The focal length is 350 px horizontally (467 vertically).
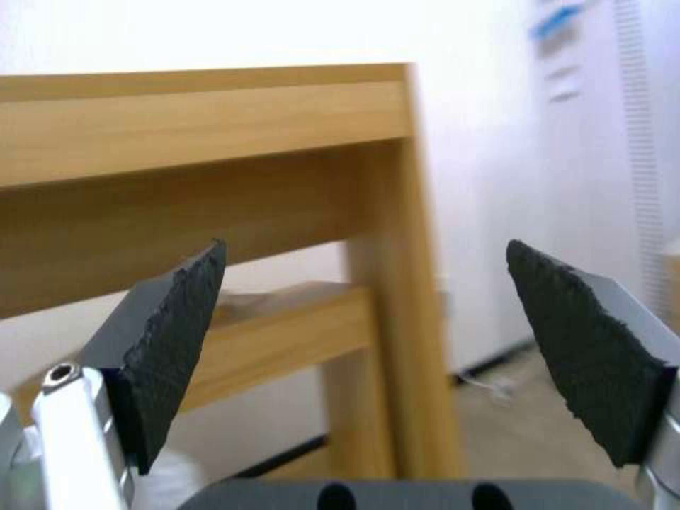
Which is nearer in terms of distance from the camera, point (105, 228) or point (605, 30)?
point (105, 228)

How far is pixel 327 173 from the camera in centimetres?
94.8

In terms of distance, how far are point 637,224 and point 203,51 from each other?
1427 mm

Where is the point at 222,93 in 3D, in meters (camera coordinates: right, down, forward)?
(-0.178, -0.186, 0.520)

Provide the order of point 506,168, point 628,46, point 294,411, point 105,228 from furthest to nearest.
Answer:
point 506,168
point 294,411
point 628,46
point 105,228

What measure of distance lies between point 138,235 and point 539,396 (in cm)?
141.5

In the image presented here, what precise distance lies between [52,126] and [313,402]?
1057 mm

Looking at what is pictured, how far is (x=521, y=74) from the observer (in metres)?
1.736

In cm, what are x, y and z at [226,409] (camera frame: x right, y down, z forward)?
(-39.2, 39.1, 118.9)

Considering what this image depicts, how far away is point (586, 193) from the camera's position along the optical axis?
1131mm

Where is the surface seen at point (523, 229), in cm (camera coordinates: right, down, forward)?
(91.2, -10.4, 171.4)

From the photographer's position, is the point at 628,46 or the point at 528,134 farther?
the point at 528,134

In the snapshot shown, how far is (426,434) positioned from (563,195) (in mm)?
903

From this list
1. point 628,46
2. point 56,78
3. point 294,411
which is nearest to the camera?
point 56,78

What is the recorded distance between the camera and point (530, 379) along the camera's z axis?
146.1 centimetres

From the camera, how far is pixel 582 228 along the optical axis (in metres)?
1.157

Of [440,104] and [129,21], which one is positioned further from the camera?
[440,104]

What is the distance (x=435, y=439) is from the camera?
666mm

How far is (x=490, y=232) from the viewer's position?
1636 millimetres

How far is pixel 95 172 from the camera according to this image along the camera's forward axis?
1.479 ft

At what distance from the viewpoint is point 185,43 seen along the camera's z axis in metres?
1.144

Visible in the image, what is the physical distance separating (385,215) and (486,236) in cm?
107.7

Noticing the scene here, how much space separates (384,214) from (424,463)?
39.7 centimetres
